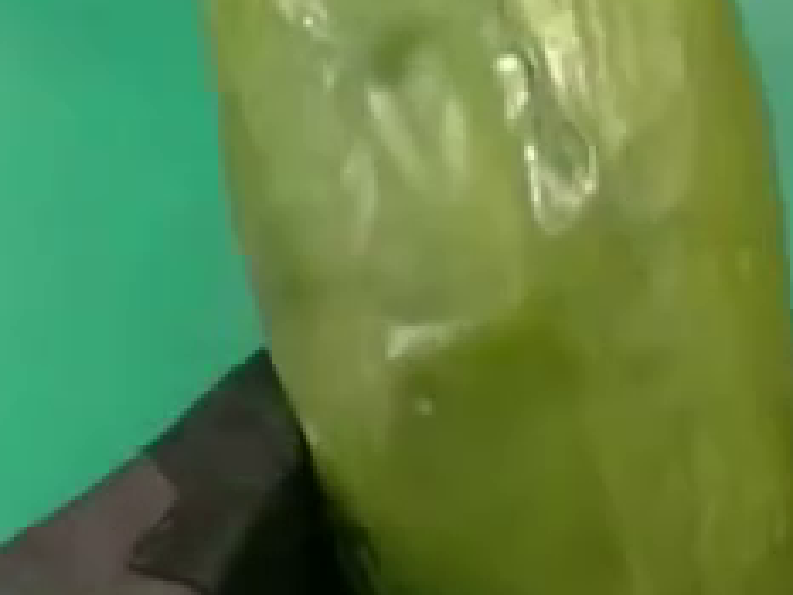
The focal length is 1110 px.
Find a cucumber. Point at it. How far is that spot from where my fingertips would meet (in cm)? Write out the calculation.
Where the fingertips would meet: at (547, 364), depth: about 11.0 cm
Cucumber: at (488, 130), depth: about 7.5 cm
Ahead = object depth - fingertip depth = 7.5 - 11.0 = -3.5 cm
Right of the fingertips: about -0.7 cm
Down from the fingertips: about -2.2 cm
Straight-line distance = sqrt(ahead^2 + right^2 + down^2) = sqrt((-3.5)^2 + (-0.7)^2 + (-2.2)^2) = 4.2 cm
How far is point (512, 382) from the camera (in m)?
0.074
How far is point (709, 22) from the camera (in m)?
0.080
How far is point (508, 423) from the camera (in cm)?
7.5
